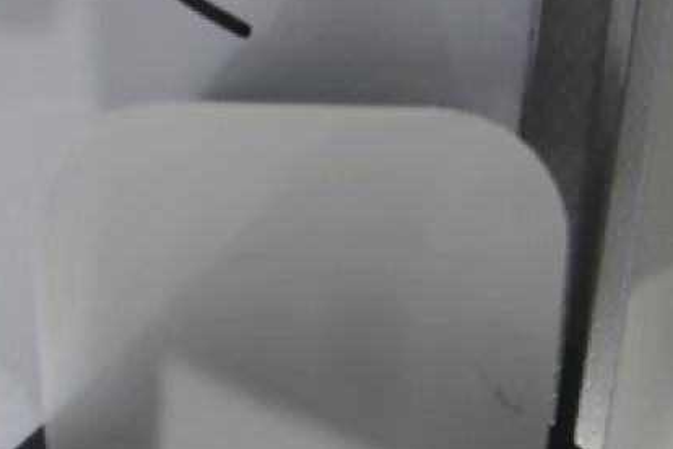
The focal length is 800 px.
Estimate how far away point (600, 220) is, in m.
0.125
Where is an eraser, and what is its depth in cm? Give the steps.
Pixel: (301, 311)
Edges: (47, 409), (553, 409)
Apparent size = 553 - 47 = 506 px
Physical size ≈ 6.0 cm
Distance from the camera = focal length × physical size / apparent size = 800 × 6.0 / 506 = 9.5 cm
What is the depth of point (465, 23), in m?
0.114
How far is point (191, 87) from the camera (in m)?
0.121
